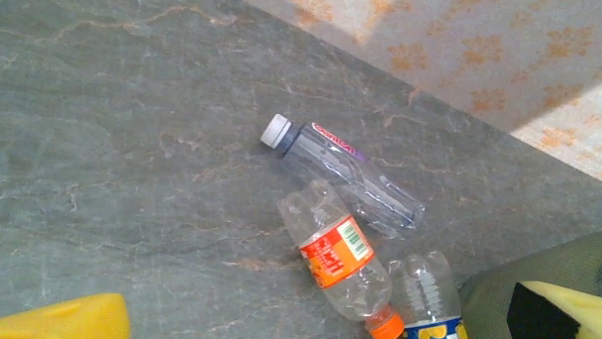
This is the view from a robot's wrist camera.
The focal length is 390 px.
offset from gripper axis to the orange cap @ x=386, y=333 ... right: 6 cm, down: 21 cm
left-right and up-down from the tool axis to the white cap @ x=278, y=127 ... left: 4 cm, down: 6 cm
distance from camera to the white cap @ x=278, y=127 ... 37 cm
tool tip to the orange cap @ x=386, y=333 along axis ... 17 cm
